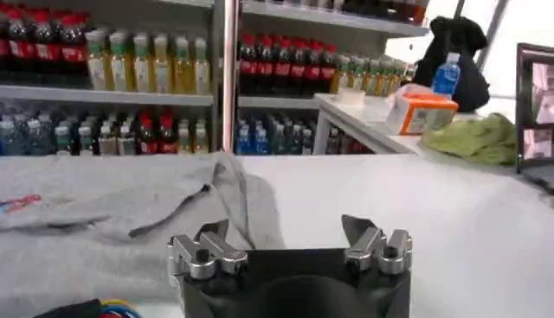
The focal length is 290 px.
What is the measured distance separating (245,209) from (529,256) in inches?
13.05

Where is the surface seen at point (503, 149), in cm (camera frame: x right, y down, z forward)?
(46.8, -3.0, 59.5)

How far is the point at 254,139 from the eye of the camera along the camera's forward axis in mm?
1291

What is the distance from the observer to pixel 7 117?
3.566ft

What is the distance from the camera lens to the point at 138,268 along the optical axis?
24.7 cm

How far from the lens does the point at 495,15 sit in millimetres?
2126

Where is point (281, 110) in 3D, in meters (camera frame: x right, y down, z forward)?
(0.007, -0.274, 1.455)

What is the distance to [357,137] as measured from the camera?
0.882 metres

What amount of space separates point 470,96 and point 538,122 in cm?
57.3

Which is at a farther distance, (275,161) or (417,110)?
(417,110)

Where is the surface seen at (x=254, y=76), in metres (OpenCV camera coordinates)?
(-0.109, -0.364, 1.187)

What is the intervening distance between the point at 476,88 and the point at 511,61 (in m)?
1.612

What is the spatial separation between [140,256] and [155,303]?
0.186 feet

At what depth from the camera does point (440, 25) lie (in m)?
1.094

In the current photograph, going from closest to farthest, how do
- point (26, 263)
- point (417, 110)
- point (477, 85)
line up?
point (26, 263), point (417, 110), point (477, 85)

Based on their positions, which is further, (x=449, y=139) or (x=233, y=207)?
(x=449, y=139)

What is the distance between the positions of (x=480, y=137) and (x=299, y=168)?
16.48 inches

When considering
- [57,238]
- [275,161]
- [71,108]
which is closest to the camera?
[57,238]

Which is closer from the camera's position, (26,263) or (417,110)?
(26,263)

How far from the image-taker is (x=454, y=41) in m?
1.118

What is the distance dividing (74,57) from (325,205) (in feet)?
3.519

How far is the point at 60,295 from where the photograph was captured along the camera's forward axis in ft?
0.700

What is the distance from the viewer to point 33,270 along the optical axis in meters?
0.232
